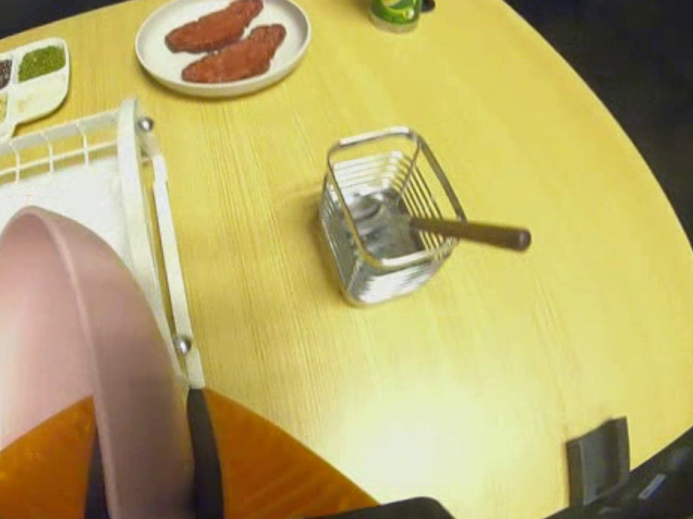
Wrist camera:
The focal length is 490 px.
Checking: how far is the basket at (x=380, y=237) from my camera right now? ~407 mm
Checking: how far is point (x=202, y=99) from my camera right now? ~484 mm
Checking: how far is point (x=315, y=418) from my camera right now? ~345 mm
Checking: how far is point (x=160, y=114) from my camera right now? ~471 mm
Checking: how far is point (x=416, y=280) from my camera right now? ~370 mm
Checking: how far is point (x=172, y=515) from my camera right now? ~88 mm
